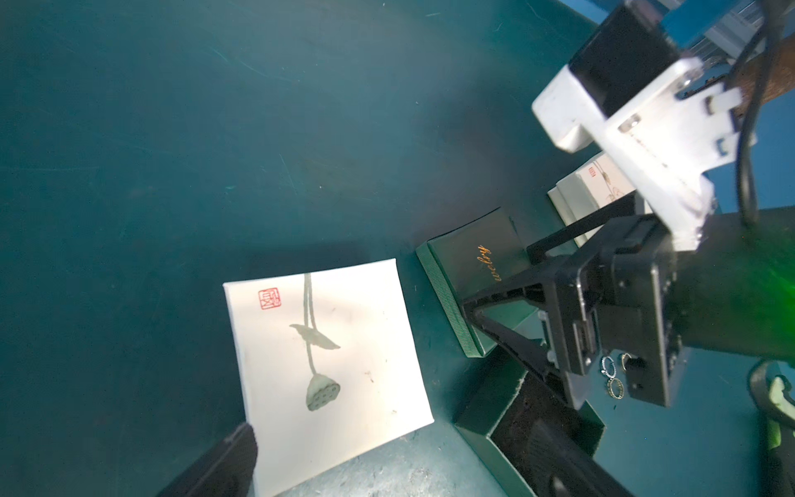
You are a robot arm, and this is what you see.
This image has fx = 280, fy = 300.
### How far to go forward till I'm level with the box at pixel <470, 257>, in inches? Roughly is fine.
4 in.

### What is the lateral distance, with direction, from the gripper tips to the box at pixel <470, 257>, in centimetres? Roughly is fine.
Right by 5 cm.

